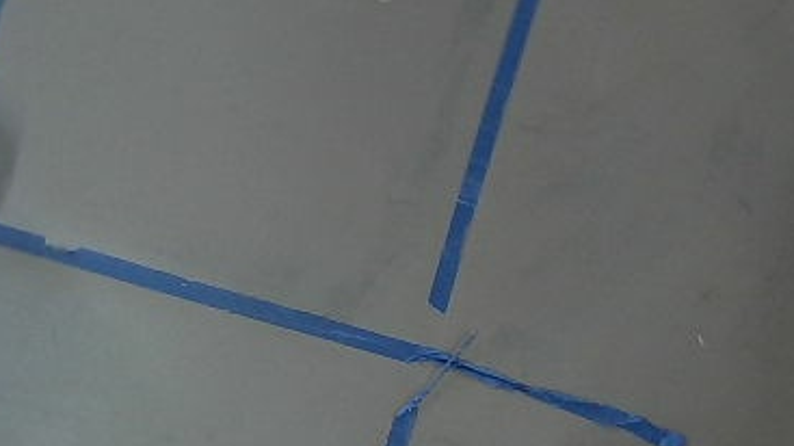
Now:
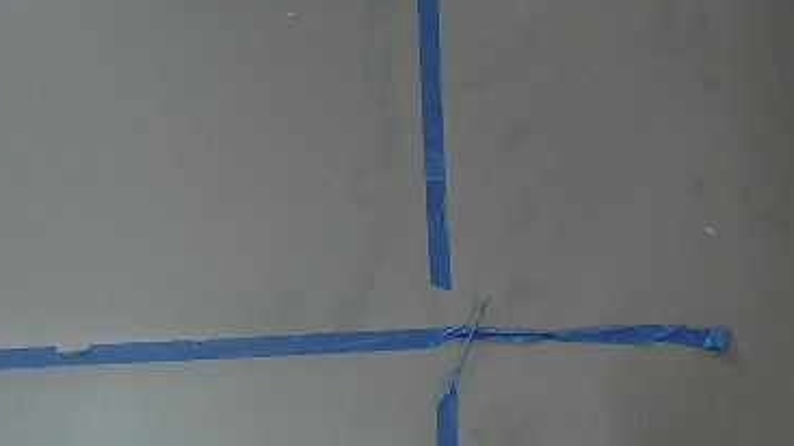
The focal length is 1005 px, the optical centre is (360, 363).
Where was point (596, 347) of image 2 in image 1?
[560, 413]
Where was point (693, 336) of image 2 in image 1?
[652, 433]
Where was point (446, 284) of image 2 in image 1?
[442, 307]
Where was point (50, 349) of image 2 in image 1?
[39, 238]
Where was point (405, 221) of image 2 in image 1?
[424, 234]
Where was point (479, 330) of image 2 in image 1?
[458, 360]
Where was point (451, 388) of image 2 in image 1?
[413, 406]
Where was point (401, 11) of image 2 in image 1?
[487, 35]
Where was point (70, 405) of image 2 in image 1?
[39, 300]
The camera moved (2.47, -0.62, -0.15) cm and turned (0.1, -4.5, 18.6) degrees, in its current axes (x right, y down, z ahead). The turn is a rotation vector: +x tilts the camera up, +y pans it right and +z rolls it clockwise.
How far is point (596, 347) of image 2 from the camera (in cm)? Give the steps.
Match in image 1: (560, 413)
Lens distortion: small
With the camera's turn undone = (560, 413) rotated by (-0.1, 4.5, -18.6) degrees = (648, 335)
Disparity in x = 648 − 596 = 52 px
Pixels from centre = 648 − 360 = 288 px
Depth = (focal length × move right − pixels from centre × move ahead) / disparity = (1005 × 2.47 − 288 × (-0.15)) / 52 = (2482.35 − (-43.2)) / 52 = 2525.55 / 52 = 48.6 cm
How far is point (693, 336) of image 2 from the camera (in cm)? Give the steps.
Match in image 1: (652, 433)
Lens distortion: small
With the camera's turn undone = (652, 433) rotated by (-0.1, 4.5, -18.6) degrees = (746, 324)
Disparity in x = 746 − 693 = 53 px
Pixels from centre = 746 − 360 = 386 px
Depth = (focal length × move right − pixels from centre × move ahead) / disparity = (1005 × 2.47 − 386 × (-0.15)) / 53 = (2482.35 − (-57.9)) / 53 = 2540.25 / 53 = 47.9 cm
